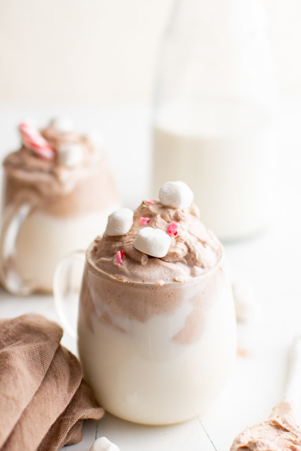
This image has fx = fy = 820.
distance camera the white marshmallow @ 152,242
Report lengths in inches. Tell me briefly. About 18.6 inches from the camera.
How broad is the white marshmallow @ 152,242, in inches? Tell me briefly. Maybe 0.6 inches.
Can you tell how far the glass rim @ 148,283 is from the camera, in inches? Tell me briefly. Roughly 18.6 inches.
Given the clear glass mug with handle @ 149,339 and the red and white candy cane @ 35,141, return the one closer to the camera. Tell me briefly. The clear glass mug with handle.
Please, the length of the glass rim @ 148,283, in inches? Tell me briefly. Probably 2.8 inches.
Jaw opening for the clear glass mug with handle @ 149,339, in inches? Tell me briefly. Around 4.6 inches across.
